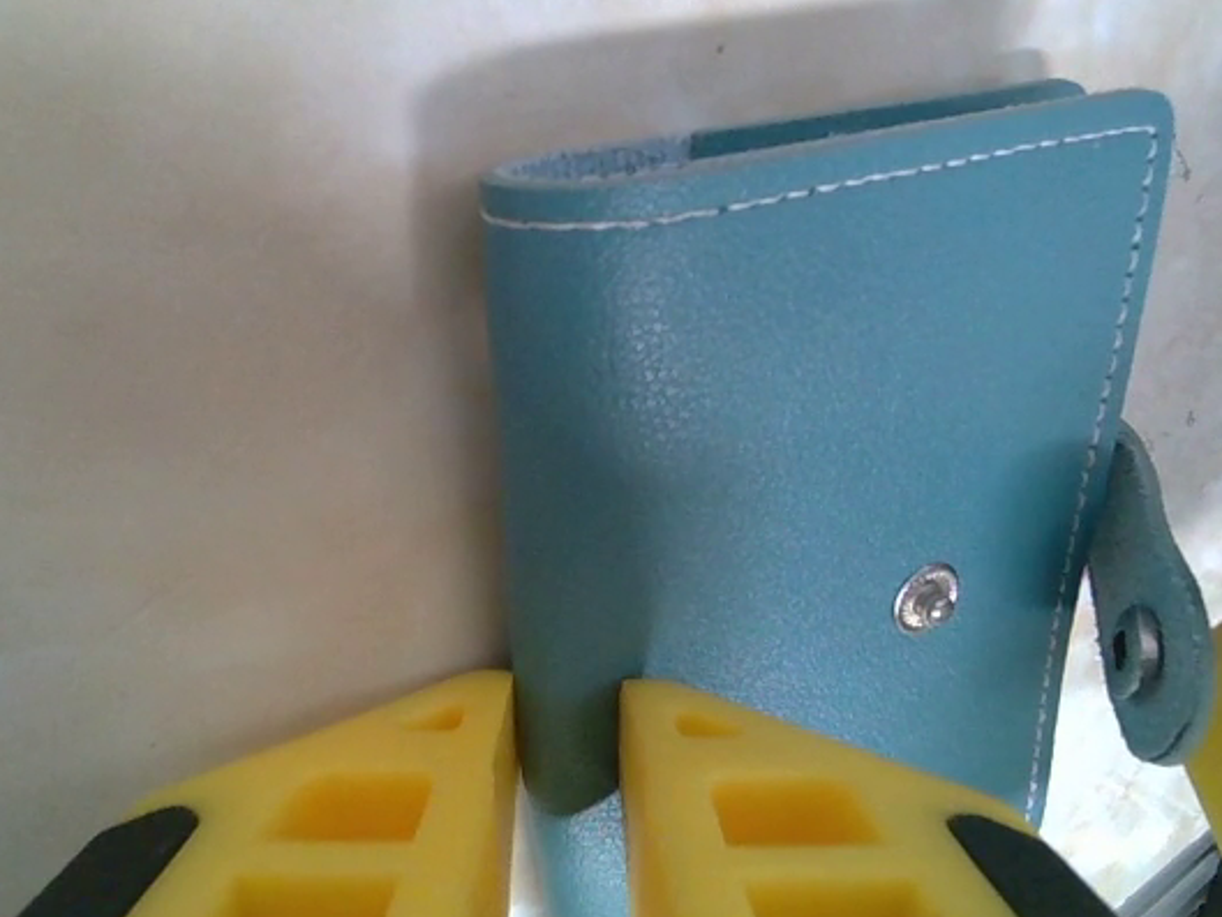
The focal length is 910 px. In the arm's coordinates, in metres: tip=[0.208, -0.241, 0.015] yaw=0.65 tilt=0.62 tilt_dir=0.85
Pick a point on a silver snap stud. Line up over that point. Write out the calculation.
Silver snap stud: pixel (927, 599)
Going straight down, the gripper lands at: (572, 718)
Offset right in the image ≈ 0.040 m
Offset up in the image ≈ 0.006 m
Image right, in the arm's axes = (cos(yaw), sin(yaw)) = (cos(0.65), sin(0.65)) = (0.796, 0.605)
Image up, in the arm's axes = (-sin(yaw), cos(yaw)) = (-0.605, 0.796)
Move = offset right · image right + offset up · image up = 0.040 · (0.796, 0.605) + 0.006 · (-0.605, 0.796) = (0.028, 0.029) m
Goal = tip + move = (0.208, -0.241) + (0.028, 0.029) = (0.236, -0.212) m
Length of the move = √(0.028² + 0.029²) = 0.040 m
Lined up already (within 0.02 m)? 0.040 ≥ 0.02, so no
